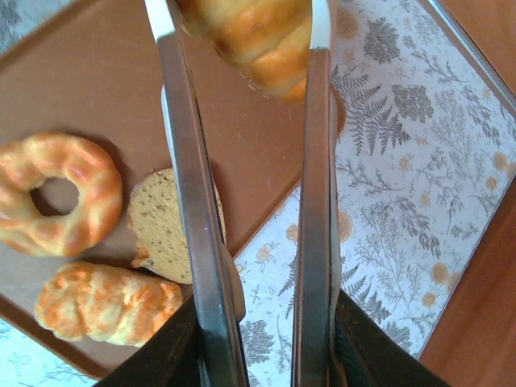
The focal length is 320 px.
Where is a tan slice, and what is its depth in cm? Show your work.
Position in the image: (153, 213)
Edge pixels: (148, 176), (162, 276)
Apparent span = sqrt((162 - 148)^2 + (276 - 176)^2) = 101 px
Physical span ≈ 9.1 cm
Depth = focal length * physical span / apparent span = 320 * 9.1 / 101 = 28.8 cm
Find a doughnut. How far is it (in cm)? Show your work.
Position in the image: (36, 159)
Edge pixels: (61, 133), (61, 255)
Apparent span = 255 - 133 = 122 px
Physical span ≈ 10.2 cm
Depth = focal length * physical span / apparent span = 320 * 10.2 / 122 = 26.8 cm
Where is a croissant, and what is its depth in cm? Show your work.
Position in the image: (115, 305)
Edge pixels: (102, 340), (114, 267)
Apparent span = sqrt((114 - 102)^2 + (340 - 267)^2) = 74 px
Physical span ≈ 5.7 cm
Depth = focal length * physical span / apparent span = 320 * 5.7 / 74 = 24.6 cm
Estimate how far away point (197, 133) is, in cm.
8.3
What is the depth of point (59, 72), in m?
0.279
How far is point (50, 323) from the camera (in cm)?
23.7
